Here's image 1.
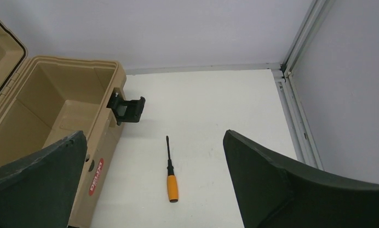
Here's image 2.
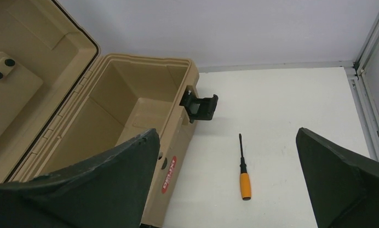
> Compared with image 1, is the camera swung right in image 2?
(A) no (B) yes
(A)
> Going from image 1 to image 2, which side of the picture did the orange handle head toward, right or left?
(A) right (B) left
(A)
